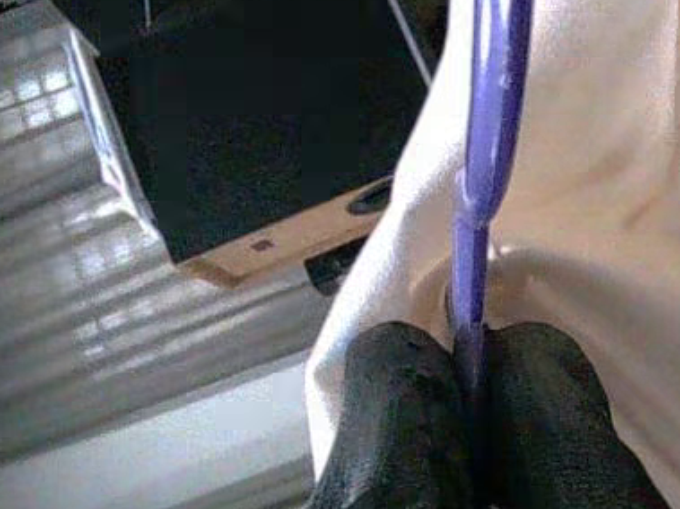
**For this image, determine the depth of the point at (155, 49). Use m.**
0.910 meters

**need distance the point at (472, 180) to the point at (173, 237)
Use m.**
0.832 meters

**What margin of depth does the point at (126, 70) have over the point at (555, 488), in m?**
0.849 meters

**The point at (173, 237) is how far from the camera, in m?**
0.877 meters

